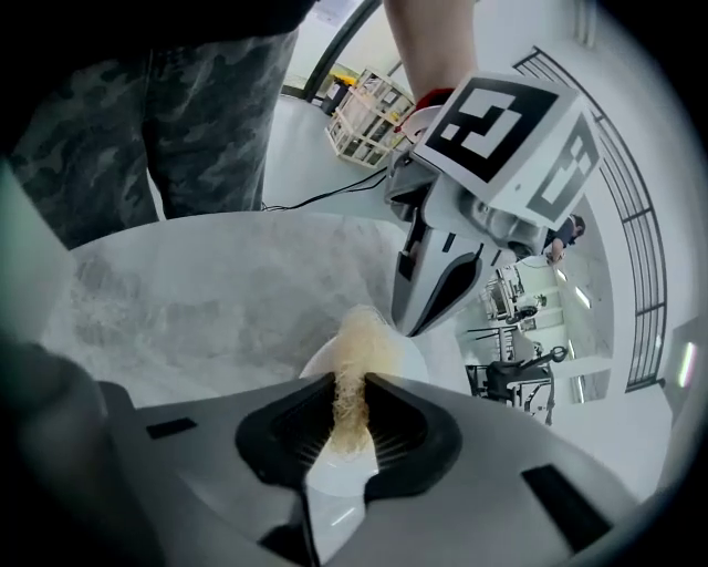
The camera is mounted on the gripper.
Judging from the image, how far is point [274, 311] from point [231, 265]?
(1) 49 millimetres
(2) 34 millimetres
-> 1
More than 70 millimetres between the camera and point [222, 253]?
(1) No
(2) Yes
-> 2
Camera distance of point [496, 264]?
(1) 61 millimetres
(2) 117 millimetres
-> 2
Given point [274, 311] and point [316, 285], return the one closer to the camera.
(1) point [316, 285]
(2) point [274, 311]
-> 2
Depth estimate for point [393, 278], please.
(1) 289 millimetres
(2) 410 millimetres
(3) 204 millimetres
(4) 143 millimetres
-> 3
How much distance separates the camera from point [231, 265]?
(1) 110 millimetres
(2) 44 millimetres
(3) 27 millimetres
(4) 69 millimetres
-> 1
